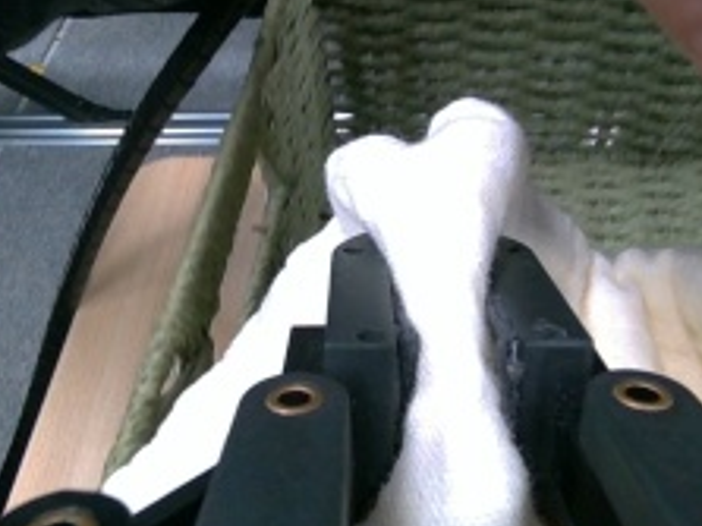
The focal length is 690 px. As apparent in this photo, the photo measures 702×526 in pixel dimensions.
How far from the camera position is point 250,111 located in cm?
20.2

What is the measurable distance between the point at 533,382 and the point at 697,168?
280mm

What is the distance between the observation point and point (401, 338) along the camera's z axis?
0.298ft

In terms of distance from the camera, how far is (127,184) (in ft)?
1.037

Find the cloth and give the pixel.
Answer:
(442, 177)

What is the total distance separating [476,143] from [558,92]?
203 millimetres

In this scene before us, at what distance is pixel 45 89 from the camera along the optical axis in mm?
1275

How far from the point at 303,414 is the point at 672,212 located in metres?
0.278

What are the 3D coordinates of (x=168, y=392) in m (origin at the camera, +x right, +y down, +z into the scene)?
(-0.040, 0.029, 0.155)

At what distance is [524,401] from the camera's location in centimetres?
7.8

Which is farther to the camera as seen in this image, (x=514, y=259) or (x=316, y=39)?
(x=316, y=39)

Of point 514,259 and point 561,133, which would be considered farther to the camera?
point 561,133

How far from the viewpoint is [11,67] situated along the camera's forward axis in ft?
4.128

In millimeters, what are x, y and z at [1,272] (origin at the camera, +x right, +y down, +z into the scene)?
(-577, 15, 1145)

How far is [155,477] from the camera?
3.43 inches

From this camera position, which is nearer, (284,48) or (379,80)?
(284,48)

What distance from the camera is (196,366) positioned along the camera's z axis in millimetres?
166

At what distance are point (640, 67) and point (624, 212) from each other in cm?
6.4
